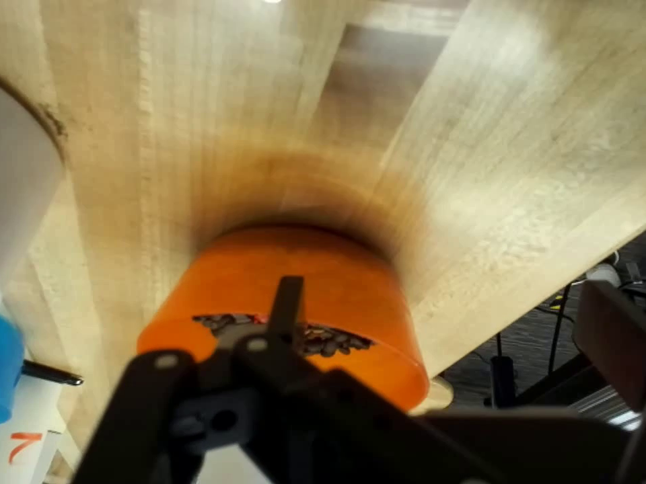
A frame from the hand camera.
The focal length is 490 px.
The camera depth at pixel (361, 98) is 15 centimetres.
The camera depth at pixel (636, 374) is 12 centimetres.
The camera depth at pixel (119, 265) is 25 centimetres.
The camera depth at pixel (223, 130) is 16 centimetres.
